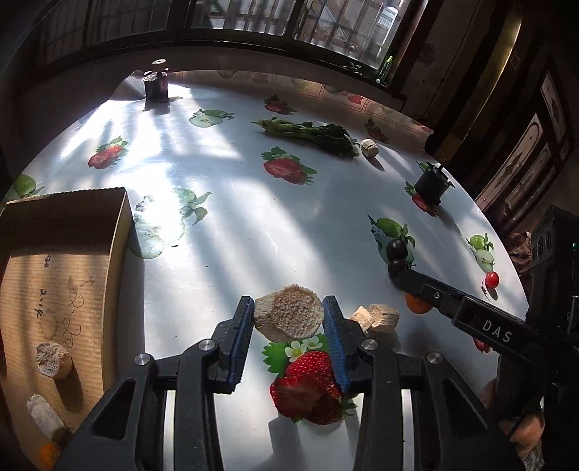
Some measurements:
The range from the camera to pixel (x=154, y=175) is 217mm.
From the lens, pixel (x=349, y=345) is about 79mm away.
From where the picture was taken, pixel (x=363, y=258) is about 224mm away.
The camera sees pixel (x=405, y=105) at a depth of 1041mm.
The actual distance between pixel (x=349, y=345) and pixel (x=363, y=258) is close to 157mm.
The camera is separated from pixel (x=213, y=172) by 244mm.
